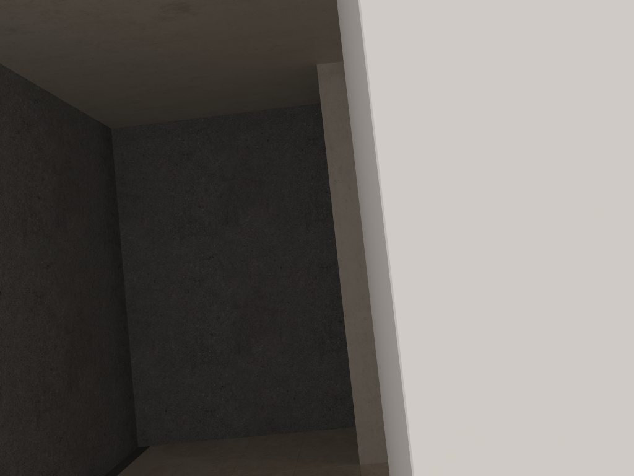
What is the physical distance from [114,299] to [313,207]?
1645mm

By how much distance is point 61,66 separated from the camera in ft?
10.2

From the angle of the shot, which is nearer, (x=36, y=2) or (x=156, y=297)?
(x=36, y=2)

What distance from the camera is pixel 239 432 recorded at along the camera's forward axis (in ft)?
13.7

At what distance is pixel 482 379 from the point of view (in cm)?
43

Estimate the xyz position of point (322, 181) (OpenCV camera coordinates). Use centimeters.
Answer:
(4, -44, 426)

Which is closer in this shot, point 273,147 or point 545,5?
point 545,5

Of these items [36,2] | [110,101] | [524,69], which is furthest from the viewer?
[110,101]

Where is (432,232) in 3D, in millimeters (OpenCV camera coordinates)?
(92, -5, 435)

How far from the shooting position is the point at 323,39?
3129 mm

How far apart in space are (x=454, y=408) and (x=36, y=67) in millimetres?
3339

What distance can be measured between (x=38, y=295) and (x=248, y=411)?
5.94 ft

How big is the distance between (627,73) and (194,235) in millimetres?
4048

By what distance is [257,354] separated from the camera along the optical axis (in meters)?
4.21

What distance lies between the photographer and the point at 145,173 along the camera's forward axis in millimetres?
4346

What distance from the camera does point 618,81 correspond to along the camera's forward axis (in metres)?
0.43

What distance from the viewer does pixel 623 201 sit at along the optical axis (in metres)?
0.43

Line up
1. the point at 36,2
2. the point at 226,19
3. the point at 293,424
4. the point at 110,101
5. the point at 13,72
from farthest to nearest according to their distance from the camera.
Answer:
the point at 293,424, the point at 110,101, the point at 13,72, the point at 226,19, the point at 36,2

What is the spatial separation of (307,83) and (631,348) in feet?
11.8

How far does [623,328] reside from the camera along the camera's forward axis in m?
0.42

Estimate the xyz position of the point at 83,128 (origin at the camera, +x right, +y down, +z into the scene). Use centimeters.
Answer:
(-166, -78, 390)

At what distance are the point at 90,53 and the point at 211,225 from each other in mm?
1640

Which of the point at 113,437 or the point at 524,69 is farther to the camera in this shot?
the point at 113,437
